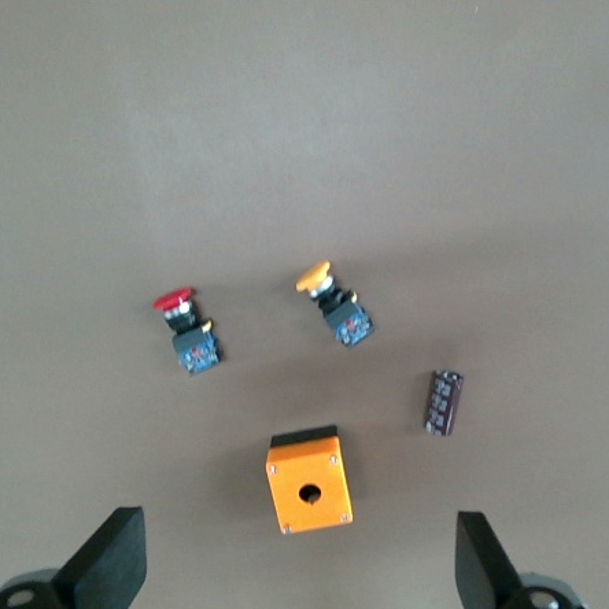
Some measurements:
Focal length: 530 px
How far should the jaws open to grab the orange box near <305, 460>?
2.8 inches.
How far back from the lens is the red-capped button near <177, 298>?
19.5 inches.
